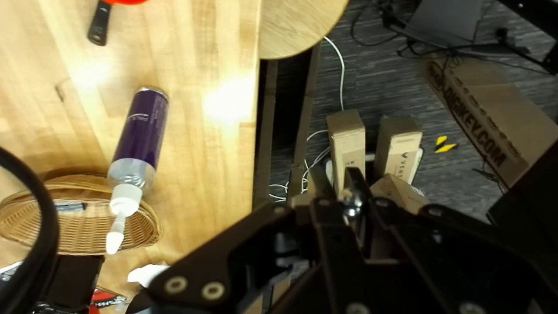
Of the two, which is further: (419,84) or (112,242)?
(419,84)

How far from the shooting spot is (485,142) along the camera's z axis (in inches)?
45.80

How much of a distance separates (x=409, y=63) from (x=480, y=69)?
0.32 m

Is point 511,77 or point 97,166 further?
point 511,77

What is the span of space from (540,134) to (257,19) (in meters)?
1.12

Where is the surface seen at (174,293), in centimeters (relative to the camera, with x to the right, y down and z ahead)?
(-2.7, 3.5, 8.1)

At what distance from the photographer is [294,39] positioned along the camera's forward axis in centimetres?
74.0

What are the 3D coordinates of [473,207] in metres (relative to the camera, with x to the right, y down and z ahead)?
(1.590, 0.414, 2.626)

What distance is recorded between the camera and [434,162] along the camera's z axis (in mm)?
2101

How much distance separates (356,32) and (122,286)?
4.346ft

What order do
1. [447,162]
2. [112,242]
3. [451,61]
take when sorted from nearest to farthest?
[112,242], [451,61], [447,162]

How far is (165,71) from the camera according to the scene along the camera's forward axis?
41.9cm

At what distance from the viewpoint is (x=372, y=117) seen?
1783 mm

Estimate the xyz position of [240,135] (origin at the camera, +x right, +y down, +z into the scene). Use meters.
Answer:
(-0.063, -0.036, 0.525)

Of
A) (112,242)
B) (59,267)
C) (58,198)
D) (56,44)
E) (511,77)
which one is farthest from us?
(511,77)

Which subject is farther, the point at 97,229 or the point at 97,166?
the point at 97,229

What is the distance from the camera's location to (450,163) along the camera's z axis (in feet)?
7.01

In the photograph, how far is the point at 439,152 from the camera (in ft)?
6.68

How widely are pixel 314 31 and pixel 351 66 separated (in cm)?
87.3

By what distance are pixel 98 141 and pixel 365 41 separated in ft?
4.25

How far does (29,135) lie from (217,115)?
10.70 inches

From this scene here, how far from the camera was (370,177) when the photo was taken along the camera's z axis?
6.290 feet

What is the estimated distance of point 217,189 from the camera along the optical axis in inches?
24.42
